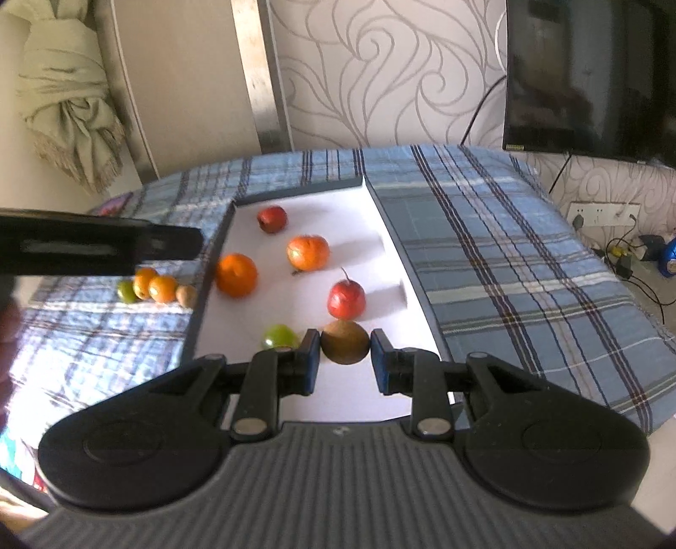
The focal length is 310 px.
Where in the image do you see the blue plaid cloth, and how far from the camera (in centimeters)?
[486,254], 30.5 centimeters

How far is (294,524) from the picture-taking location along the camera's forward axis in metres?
0.033

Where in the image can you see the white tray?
(372, 211)

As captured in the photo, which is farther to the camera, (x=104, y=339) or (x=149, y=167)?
(x=149, y=167)

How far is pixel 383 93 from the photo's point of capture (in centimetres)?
58.5

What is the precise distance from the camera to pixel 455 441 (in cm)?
5.1

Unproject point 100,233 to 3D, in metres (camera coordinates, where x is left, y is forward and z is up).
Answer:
(0.088, 0.089, 0.009)

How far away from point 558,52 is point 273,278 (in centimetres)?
66.0

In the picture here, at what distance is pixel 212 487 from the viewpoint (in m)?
0.038

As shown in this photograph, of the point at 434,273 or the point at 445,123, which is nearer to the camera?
the point at 434,273

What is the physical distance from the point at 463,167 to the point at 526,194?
11.5 cm

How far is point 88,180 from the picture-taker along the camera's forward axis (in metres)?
0.518

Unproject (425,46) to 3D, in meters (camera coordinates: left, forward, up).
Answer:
(-0.167, 0.511, 0.429)

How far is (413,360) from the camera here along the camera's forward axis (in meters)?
0.093

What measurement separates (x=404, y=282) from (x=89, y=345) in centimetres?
33.7

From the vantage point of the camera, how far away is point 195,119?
572mm

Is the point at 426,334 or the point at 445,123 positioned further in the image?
the point at 445,123

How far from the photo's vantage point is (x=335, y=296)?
24.2 cm

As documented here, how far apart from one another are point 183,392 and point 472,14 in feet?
2.372
